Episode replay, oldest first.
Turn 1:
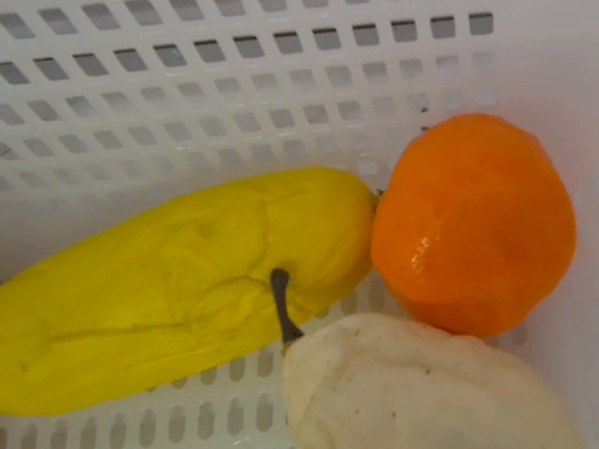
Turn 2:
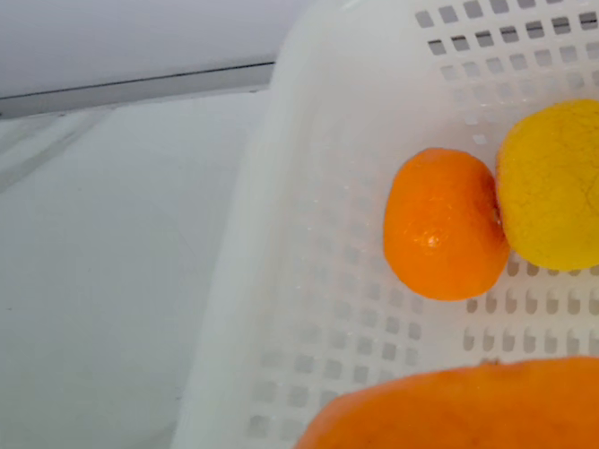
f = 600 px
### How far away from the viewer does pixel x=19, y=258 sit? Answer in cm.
49.4 cm

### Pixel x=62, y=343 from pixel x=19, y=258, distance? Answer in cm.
8.6 cm

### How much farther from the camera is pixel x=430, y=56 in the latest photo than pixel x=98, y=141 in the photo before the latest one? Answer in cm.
3.6 cm

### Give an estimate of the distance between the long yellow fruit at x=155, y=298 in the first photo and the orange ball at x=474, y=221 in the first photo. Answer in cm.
8.8 cm

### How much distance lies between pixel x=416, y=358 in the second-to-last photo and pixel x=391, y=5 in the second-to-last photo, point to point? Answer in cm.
8.4 cm

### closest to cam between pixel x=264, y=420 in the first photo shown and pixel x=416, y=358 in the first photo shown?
Pixel x=416, y=358 in the first photo shown

